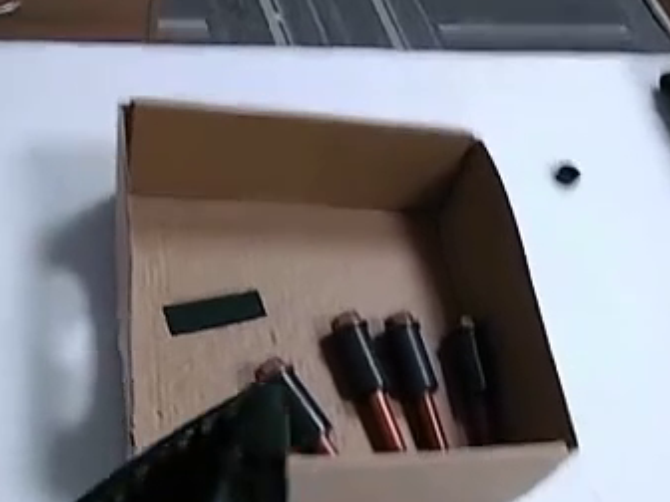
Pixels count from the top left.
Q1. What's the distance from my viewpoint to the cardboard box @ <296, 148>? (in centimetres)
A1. ~48.9 cm

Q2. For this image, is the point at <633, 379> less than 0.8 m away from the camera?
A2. Yes

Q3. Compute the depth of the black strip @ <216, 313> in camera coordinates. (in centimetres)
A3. ~46.5 cm

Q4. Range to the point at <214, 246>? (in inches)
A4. ~19.4 in

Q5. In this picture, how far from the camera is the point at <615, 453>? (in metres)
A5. ~0.485 m

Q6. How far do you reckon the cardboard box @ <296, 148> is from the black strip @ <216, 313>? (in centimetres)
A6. ~10.0 cm

